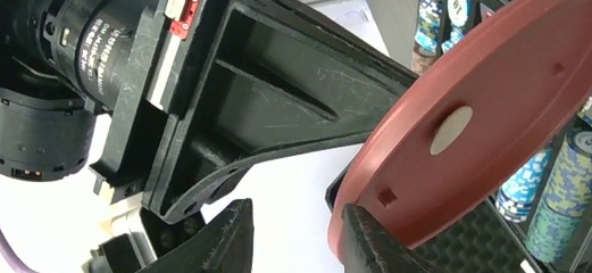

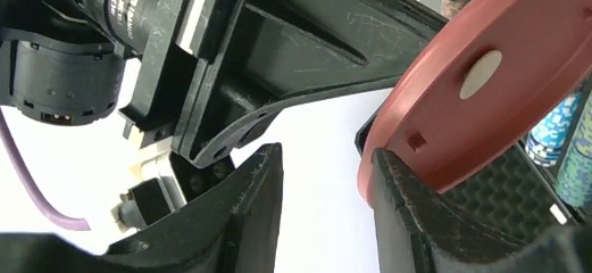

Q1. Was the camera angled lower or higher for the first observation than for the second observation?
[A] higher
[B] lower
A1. A

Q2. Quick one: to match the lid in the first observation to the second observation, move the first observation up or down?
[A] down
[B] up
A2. B

